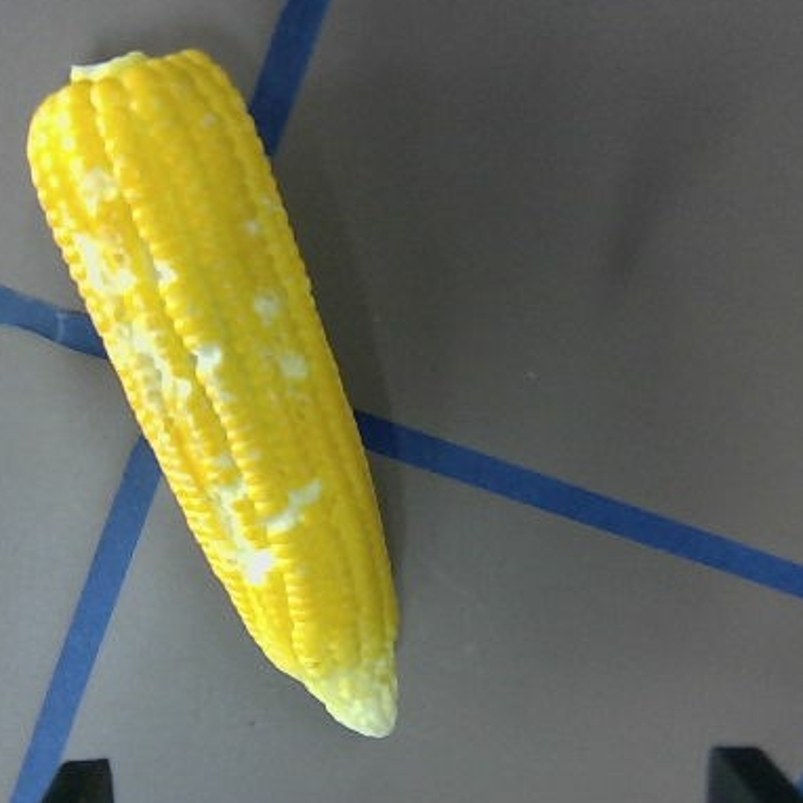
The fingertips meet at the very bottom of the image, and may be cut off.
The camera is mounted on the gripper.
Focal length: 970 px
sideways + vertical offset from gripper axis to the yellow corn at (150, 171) 4.9 cm left; 10.4 cm up
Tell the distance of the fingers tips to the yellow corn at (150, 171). 12.5 cm
